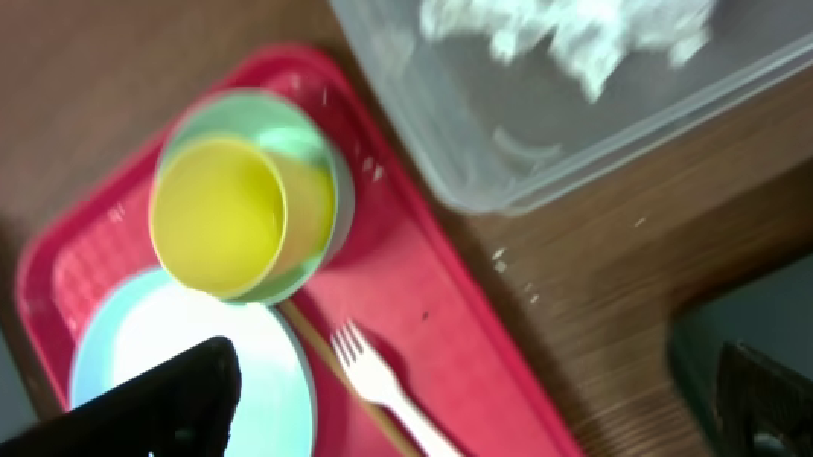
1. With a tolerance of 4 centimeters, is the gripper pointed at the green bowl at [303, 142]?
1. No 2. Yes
1. No
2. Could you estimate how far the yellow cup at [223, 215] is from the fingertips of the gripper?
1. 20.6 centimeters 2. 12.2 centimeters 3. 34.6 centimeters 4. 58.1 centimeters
1. 20.6 centimeters
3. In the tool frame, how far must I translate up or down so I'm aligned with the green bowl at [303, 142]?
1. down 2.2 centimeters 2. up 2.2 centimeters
1. down 2.2 centimeters
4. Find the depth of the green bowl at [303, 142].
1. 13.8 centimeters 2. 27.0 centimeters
2. 27.0 centimeters
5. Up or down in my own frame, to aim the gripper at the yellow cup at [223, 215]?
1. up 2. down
2. down
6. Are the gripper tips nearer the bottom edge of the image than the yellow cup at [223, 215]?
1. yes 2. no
1. yes
